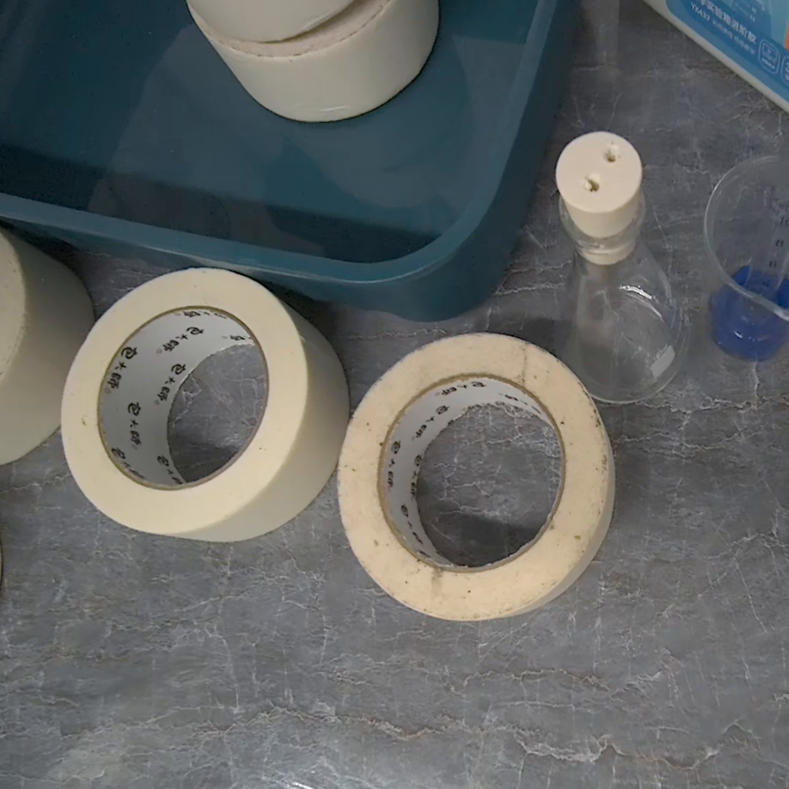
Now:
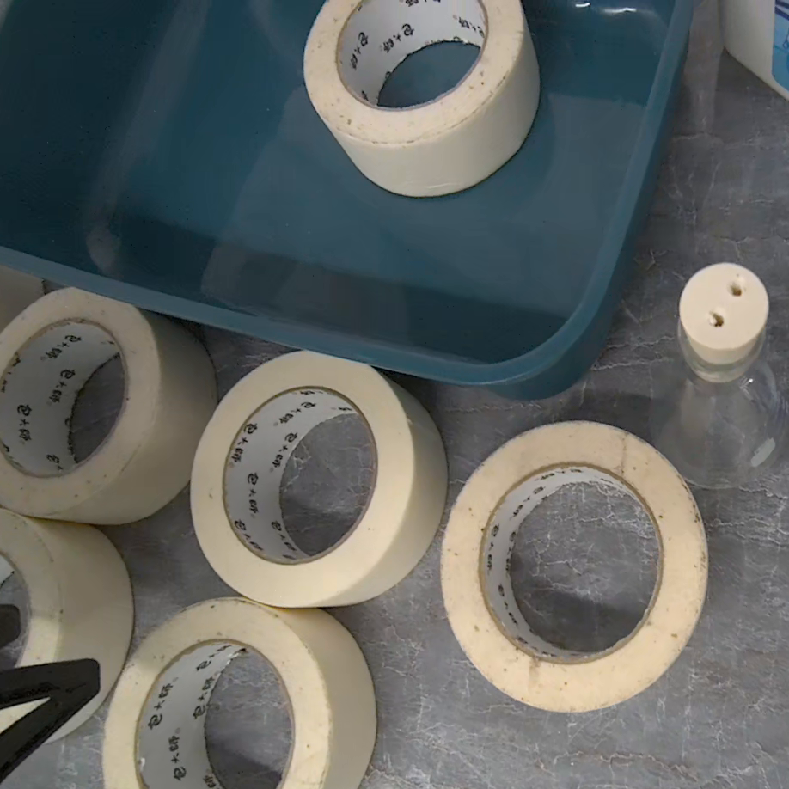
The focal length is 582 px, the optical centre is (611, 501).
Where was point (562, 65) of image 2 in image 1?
[464, 3]
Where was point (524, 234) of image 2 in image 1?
[426, 160]
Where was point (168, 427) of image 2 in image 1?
[36, 357]
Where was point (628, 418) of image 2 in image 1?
[532, 336]
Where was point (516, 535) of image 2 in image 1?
[422, 459]
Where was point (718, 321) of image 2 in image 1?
[593, 186]
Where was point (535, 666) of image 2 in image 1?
[437, 576]
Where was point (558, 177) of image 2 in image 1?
[459, 104]
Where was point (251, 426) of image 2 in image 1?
[129, 350]
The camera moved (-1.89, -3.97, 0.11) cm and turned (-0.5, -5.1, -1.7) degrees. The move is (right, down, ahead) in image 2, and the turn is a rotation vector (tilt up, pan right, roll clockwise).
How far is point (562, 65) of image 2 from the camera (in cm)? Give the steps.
In image 1: (464, 3)
Lens distortion: small, but non-square pixels can throw off triangulation
Depth by eye ≈ 32.6 cm
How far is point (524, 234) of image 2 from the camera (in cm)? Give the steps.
In image 1: (426, 160)
Lens distortion: small, but non-square pixels can throw off triangulation
Depth by eye ≈ 31.4 cm
